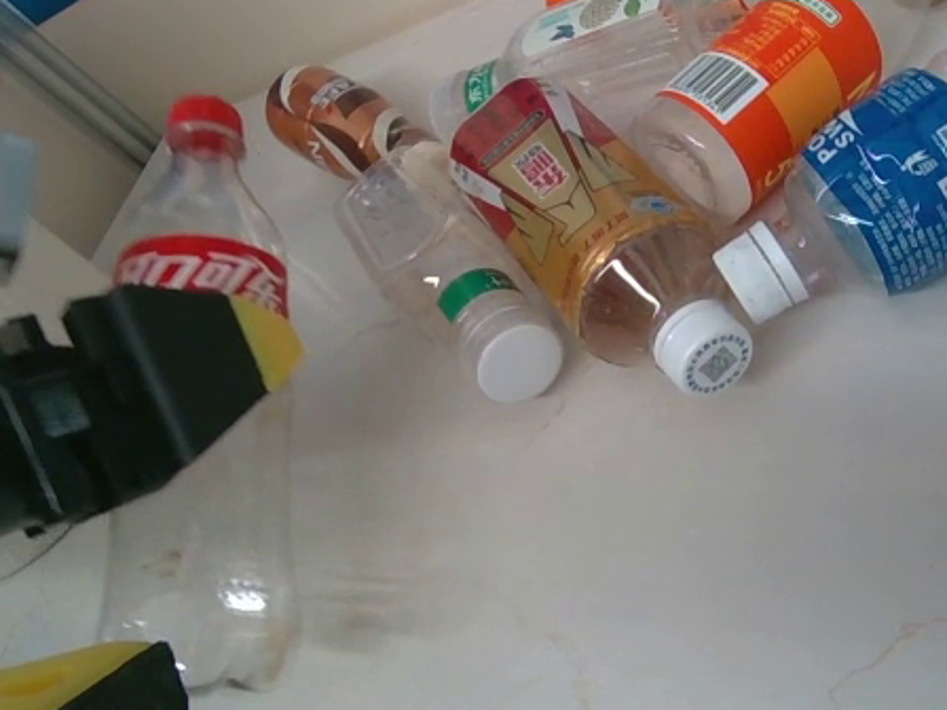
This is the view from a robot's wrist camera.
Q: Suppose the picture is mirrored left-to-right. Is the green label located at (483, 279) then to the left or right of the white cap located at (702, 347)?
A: Right.
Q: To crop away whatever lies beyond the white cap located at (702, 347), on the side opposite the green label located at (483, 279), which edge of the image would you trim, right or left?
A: Right.
